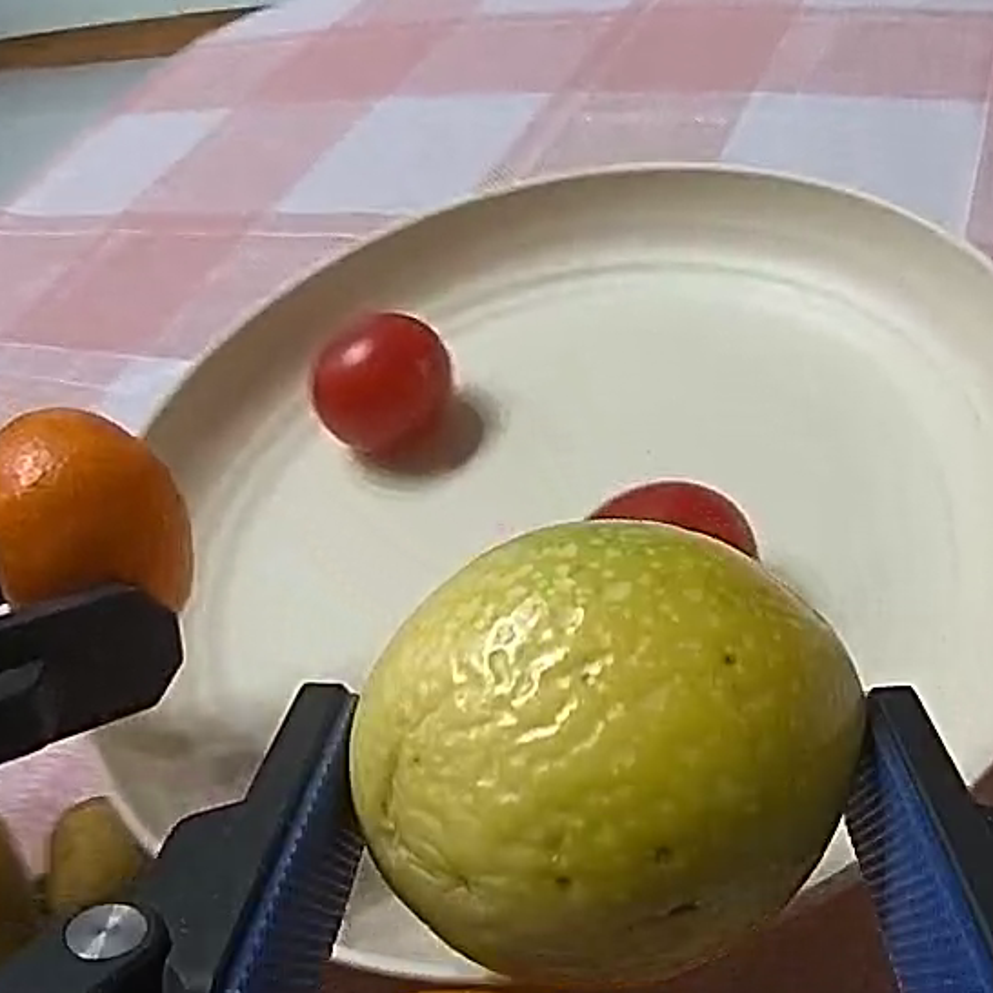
Q: Does the pale guava @ column 610, row 732 surpass 8.9 cm in width? True or false?
A: False.
Q: Estimate the distance from the camera to the pale guava @ column 610, row 732.
A: 9.1 cm.
Q: distance camera the cream plate @ column 792, row 346
A: 23.8 cm.
